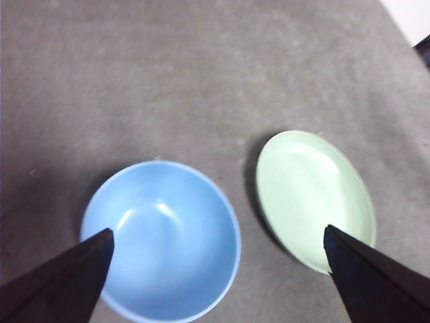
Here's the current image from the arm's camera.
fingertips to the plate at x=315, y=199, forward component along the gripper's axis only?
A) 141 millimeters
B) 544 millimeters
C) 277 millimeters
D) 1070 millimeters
C
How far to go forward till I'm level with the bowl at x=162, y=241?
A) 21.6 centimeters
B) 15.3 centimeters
B
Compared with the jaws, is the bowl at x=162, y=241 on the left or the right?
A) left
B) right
A
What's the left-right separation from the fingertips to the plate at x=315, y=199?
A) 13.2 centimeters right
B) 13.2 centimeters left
A
